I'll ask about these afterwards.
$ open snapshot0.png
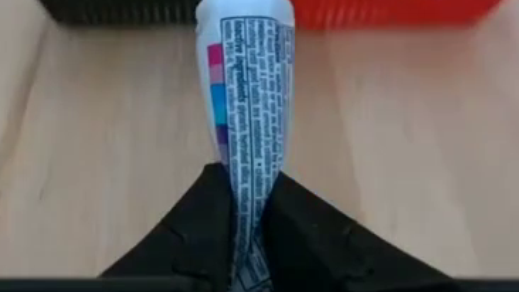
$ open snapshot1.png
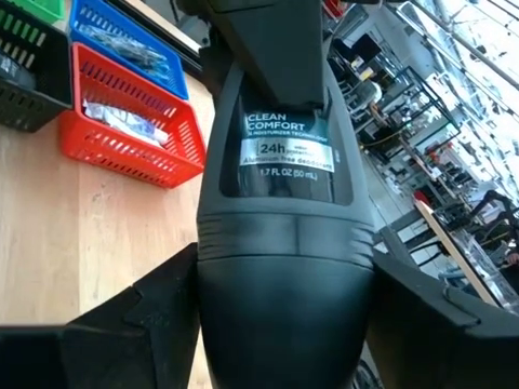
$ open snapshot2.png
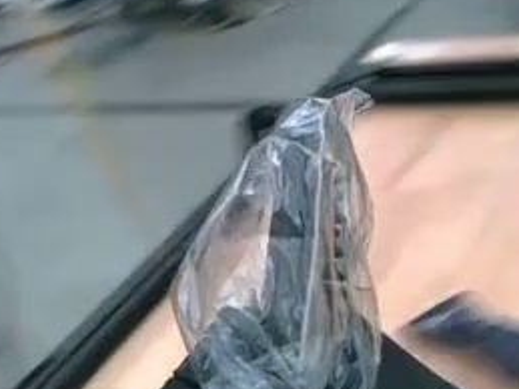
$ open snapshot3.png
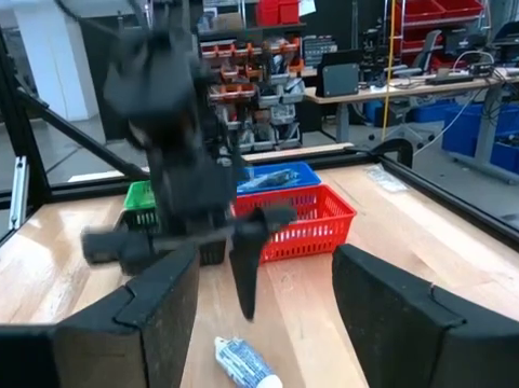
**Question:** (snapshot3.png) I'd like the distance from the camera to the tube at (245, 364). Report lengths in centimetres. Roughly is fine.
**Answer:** 29

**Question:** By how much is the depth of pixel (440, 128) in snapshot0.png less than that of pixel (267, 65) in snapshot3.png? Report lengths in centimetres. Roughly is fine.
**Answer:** 190

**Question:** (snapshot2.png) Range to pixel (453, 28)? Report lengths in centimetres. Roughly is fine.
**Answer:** 324

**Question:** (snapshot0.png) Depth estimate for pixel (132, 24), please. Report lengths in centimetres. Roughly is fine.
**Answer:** 29

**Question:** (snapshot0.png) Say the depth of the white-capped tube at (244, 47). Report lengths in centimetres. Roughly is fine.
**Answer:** 9

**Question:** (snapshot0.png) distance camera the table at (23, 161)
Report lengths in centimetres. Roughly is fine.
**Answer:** 24

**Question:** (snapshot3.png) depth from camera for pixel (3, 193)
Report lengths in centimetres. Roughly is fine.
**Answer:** 71

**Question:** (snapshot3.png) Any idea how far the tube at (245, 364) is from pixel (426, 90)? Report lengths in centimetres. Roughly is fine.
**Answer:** 245

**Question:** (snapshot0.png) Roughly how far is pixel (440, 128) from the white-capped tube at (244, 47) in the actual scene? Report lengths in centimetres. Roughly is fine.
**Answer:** 20

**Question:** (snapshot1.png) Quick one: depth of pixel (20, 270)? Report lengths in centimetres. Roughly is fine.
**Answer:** 22

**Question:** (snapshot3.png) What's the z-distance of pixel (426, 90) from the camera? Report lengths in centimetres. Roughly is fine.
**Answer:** 233

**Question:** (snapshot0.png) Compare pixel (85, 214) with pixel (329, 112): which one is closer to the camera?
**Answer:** pixel (85, 214)

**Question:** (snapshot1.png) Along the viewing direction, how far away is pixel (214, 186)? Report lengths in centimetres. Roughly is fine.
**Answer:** 9

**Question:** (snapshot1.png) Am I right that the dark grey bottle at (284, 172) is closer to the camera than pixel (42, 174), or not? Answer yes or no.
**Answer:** Yes.

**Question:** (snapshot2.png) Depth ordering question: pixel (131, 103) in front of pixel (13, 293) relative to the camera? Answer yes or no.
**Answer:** No.

